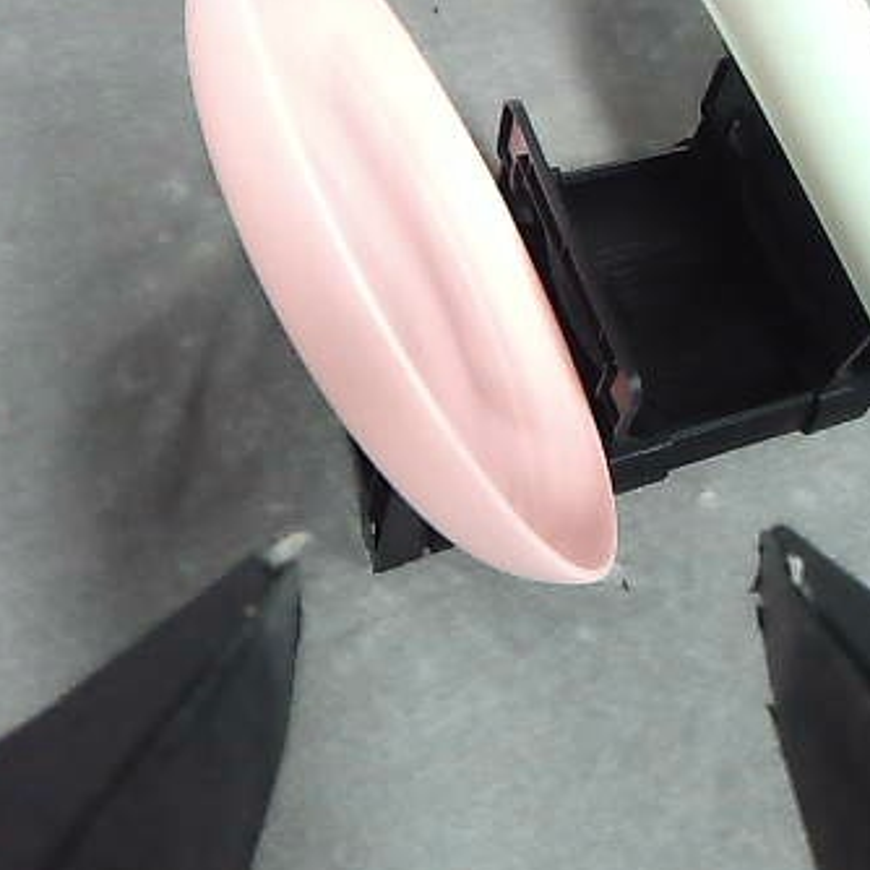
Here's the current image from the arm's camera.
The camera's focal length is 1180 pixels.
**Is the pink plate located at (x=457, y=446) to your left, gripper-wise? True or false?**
True

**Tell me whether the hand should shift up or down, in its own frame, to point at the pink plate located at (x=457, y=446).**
Down

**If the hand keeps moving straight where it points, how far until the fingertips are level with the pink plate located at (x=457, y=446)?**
Around 0.100 metres

